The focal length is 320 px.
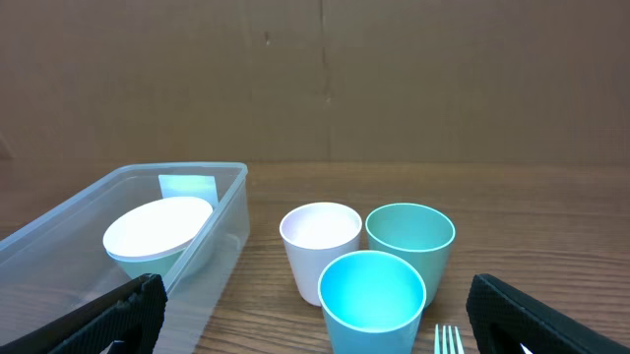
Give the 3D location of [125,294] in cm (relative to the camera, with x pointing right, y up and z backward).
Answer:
(-4.6, -2.9, -7.8)

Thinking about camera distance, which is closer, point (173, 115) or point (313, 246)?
point (313, 246)

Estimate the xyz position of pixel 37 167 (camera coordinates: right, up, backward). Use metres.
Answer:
(-0.646, 0.019, -0.745)

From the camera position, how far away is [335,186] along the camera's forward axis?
0.547m

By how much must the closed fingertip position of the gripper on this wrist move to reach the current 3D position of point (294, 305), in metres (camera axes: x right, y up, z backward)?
(-0.017, -0.097, -0.230)

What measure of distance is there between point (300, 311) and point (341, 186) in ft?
0.868

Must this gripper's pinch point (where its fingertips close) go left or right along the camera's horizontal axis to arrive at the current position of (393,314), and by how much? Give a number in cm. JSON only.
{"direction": "right", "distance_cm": 6.6}

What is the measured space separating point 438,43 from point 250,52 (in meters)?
0.321

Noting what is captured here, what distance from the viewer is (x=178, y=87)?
2.076 feet

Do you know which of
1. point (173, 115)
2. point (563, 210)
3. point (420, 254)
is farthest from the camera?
point (173, 115)

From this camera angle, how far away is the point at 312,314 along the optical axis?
0.313 meters

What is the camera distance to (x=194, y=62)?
1.978 feet

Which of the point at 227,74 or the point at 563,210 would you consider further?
the point at 227,74

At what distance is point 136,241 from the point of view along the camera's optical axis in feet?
1.138

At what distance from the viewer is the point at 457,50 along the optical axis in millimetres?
510

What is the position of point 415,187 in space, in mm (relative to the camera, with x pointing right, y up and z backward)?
(170, -19, -523)

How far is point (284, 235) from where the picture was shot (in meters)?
0.307

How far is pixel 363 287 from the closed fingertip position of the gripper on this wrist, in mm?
188

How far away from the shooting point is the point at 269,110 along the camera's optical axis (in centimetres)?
61.9

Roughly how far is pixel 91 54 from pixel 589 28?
0.868 meters

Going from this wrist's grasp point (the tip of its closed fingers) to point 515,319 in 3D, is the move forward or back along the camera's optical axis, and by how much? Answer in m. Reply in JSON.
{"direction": "back", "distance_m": 0.022}

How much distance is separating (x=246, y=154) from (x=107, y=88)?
0.323 meters

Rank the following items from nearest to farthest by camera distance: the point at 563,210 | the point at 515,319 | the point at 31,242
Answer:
the point at 515,319, the point at 31,242, the point at 563,210

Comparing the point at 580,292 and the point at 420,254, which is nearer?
the point at 420,254

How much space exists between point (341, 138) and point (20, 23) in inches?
26.80

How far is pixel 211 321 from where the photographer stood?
313 millimetres

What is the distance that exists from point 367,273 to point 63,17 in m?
0.740
